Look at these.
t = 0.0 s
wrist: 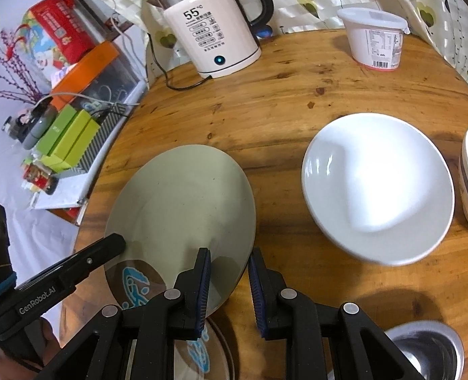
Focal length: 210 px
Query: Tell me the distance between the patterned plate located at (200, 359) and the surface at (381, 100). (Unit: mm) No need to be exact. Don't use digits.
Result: three hundred forty-six millimetres
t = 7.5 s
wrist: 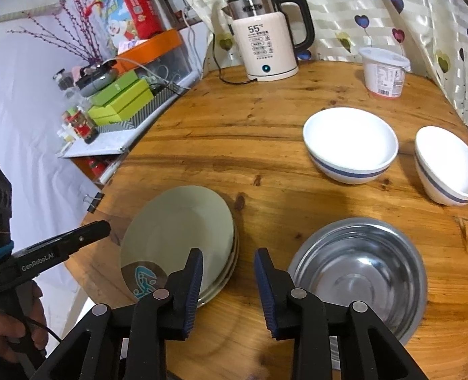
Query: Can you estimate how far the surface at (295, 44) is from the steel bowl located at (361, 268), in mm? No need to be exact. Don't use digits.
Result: five hundred forty-nine millimetres
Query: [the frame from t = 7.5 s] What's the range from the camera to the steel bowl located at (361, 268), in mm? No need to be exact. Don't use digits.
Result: one hundred sixty-two millimetres
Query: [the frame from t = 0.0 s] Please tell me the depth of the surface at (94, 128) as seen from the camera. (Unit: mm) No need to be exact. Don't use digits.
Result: four hundred sixty millimetres
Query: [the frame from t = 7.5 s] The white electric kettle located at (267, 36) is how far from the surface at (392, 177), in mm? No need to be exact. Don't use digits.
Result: three hundred ninety-eight millimetres
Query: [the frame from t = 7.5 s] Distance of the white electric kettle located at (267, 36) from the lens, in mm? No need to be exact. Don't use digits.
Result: three hundred eighty millimetres
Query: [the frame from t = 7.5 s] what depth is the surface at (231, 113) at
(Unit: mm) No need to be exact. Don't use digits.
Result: four hundred twelve millimetres
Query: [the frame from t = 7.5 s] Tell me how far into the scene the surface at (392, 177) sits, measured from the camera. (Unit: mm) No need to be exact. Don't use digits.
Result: two hundred twelve millimetres
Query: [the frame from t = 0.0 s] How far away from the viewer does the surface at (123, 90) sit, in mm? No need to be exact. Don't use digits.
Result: five hundred sixty-four millimetres
